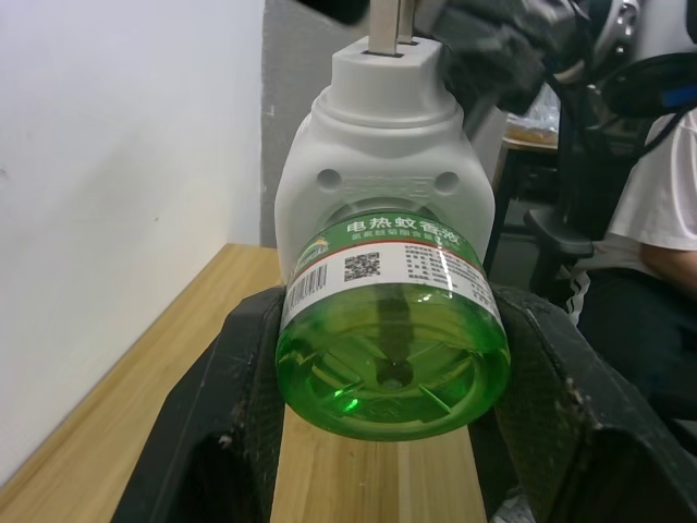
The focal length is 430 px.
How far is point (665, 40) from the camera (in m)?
0.236
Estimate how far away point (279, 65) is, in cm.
65.3
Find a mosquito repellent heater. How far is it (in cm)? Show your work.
Location: (376, 163)
Endpoints: (390, 55), (393, 439)
Apparent span = sqrt((393 - 390)^2 + (439 - 55)^2) = 384 px
Physical span: about 7.8 cm
Depth = focal length * physical span / apparent span = 430 * 7.8 / 384 = 8.7 cm
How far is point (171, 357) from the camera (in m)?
0.372
